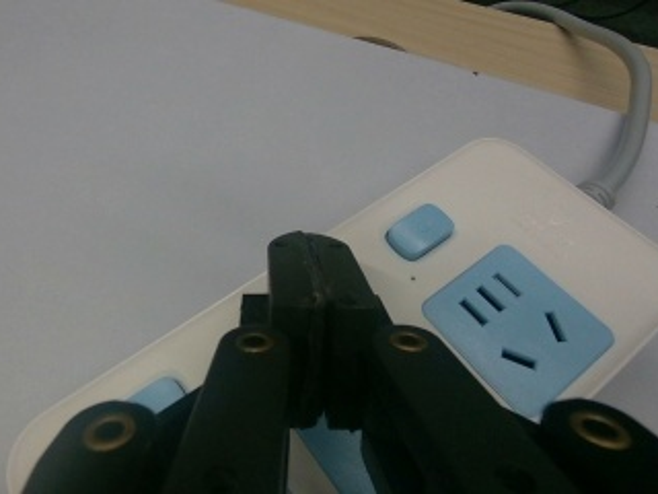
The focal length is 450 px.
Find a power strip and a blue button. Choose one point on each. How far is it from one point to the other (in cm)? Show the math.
Power strip: pixel (502, 262), depth ≈ 11.8 cm
Blue button: pixel (420, 231), depth ≈ 12.2 cm
Offset across the image ≈ 2.2 cm
Depth offset = 12.2 - 11.8 = 0.4 cm
Distance = √(offset across the image² + depth offset²) = √(2.2² + 0.4²) = 2.2 cm
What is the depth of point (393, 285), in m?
0.116
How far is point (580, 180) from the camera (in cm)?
16.5
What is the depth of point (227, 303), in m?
0.107
